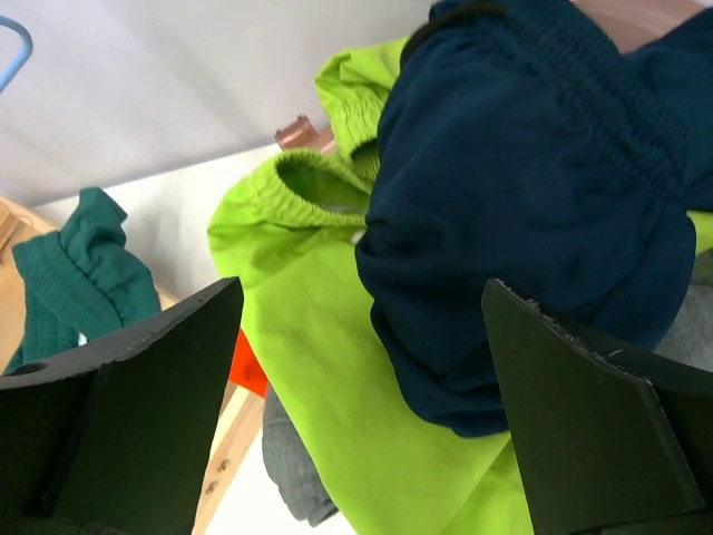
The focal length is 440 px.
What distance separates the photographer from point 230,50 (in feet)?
1.46

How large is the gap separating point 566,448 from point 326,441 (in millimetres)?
147

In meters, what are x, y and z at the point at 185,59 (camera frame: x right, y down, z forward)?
(-0.173, -0.193, 0.454)

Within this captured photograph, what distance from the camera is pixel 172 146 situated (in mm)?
570

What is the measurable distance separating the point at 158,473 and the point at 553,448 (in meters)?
0.09

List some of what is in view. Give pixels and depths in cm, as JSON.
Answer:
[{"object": "lime green shorts", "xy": [333, 368], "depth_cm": 23.5}, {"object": "dark navy shorts", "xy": [524, 201], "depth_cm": 20.9}]

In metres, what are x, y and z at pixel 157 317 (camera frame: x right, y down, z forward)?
(-0.046, 0.016, 0.101)

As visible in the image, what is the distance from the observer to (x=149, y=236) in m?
0.53

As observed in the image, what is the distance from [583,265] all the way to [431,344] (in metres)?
0.08

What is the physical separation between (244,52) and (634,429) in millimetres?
469

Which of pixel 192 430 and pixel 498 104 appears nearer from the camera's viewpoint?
pixel 192 430

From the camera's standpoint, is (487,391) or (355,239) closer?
(487,391)

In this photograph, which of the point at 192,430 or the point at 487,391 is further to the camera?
the point at 487,391

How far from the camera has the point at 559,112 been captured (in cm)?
21.7

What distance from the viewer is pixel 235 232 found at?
291 mm

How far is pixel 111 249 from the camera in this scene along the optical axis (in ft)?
1.38

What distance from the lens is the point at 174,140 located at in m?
0.56

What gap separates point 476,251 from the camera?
206mm
